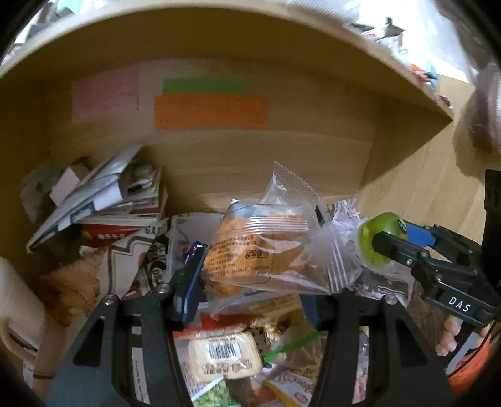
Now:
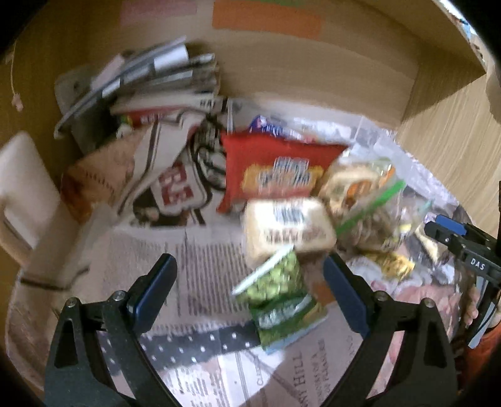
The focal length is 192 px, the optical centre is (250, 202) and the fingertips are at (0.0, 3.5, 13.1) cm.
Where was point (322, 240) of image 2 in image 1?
[249, 369]
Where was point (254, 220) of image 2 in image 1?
[195, 356]
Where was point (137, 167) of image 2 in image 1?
[102, 287]
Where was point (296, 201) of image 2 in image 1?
[229, 338]
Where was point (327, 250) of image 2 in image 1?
[255, 374]
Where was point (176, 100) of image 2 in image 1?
[125, 222]
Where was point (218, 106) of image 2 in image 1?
[163, 229]
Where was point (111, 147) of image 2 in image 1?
[77, 266]
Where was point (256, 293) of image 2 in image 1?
[199, 405]
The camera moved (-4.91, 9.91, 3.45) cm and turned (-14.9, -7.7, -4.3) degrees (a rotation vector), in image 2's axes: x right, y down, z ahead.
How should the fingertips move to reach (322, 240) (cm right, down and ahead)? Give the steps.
Match in image 1: (249, 369)
Lens distortion: too large to triangulate
Estimated depth ~ 14.5 cm
Right of the camera ~ 5.8 cm
Down from the camera ~ 3.1 cm
From the fingertips = (right, down, depth) - fingertips = (5.8, 3.1, 14.5) - (0.0, 3.5, 13.1) = (5.8, -0.4, 1.4) cm
Between the fingers? no
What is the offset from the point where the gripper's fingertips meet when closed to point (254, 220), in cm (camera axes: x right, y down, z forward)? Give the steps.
Match in image 1: (195, 356)
Lens distortion: too large to triangulate
Estimated depth ~ 15.2 cm
Right of the camera = (x - centre x) * depth / focal length = (254 - 250) * 15.2 / 192 = 0.3 cm
Down from the camera = (y - centre y) * depth / focal length = (220 - 202) * 15.2 / 192 = 1.4 cm
From the fingertips = (right, down, depth) - fingertips = (0.3, 1.4, 15.2) - (0.0, 3.5, 13.1) = (0.3, -2.1, 2.1) cm
Between the fingers? no
